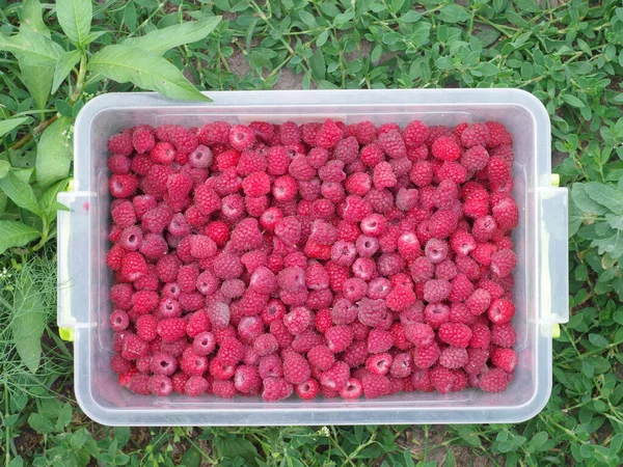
Question: What is the distance between the camera and the container handle at (74,261)?
Answer: 75.3 cm.

Question: What is the distance between the camera and the green leaf at (143,72)?
Answer: 74.4 cm.

Question: What is the distance between the camera and point (463,171)?
Answer: 76.1 cm.

Question: What is the distance between the camera and the pile of raspberries at (313,259)?
Answer: 77.3 cm.

Question: What is the distance between the camera and the plastic container at (349,110)?
Answer: 77.3 cm.

Question: What is the distance between the camera and point (573,390)?
Answer: 82.1 cm.

Question: Looking at this photo, what's the depth of point (81,336)?
Answer: 75.8 cm.

Question: What distance is point (428,171) from the camera at?
Answer: 76.5 cm.

